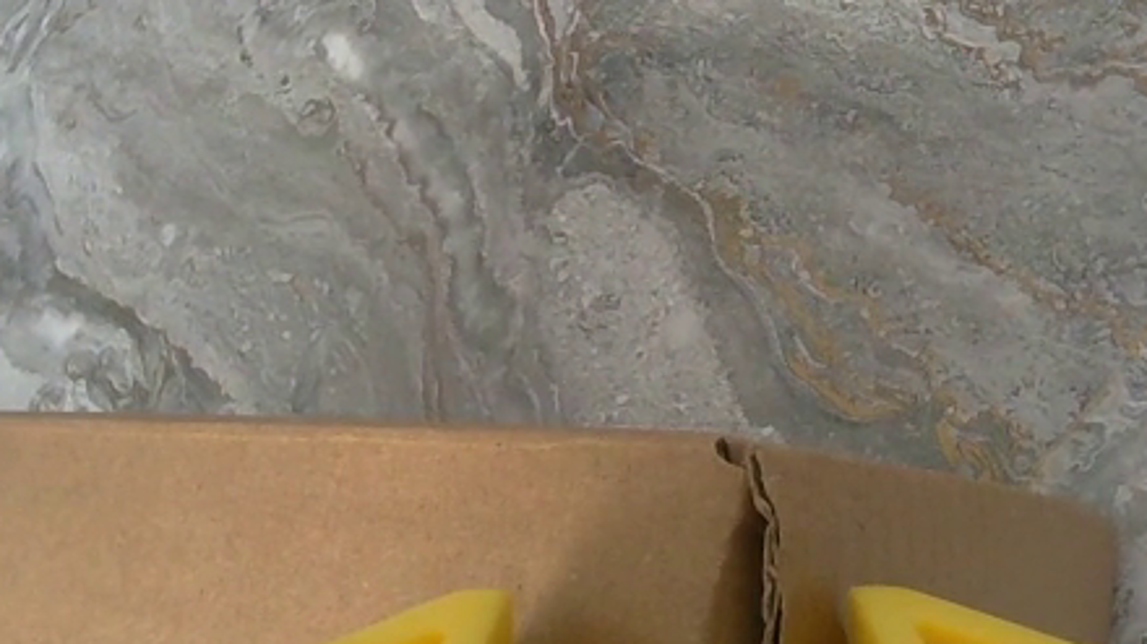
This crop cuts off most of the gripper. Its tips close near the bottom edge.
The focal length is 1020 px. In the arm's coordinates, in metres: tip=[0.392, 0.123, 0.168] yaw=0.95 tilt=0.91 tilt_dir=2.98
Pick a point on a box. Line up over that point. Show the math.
Box: pixel (53, 574)
Going straight down, the gripper lands at: (685, 642)
Gap right in the image ≈ -0.095 m
Gap up in the image ≈ 0.009 m
Image right, in the arm's axes = (cos(yaw), sin(yaw)) = (cos(0.95), sin(0.95)) = (0.582, 0.813)
Image up, in the arm's axes = (-sin(yaw), cos(yaw)) = (-0.813, 0.582)
Move = gap right × image right + gap up × image up = -0.095 × (0.582, 0.813) + 0.009 × (-0.813, 0.582) = (-0.063, -0.072) m
Target = tip + move = (0.392, 0.123) + (-0.063, -0.072) = (0.329, 0.051) m
Distance to move = √((-0.063)² + (-0.072)²) = 0.096 m
Lined up already (within 0.02 m)? 0.096 ≥ 0.02, so no
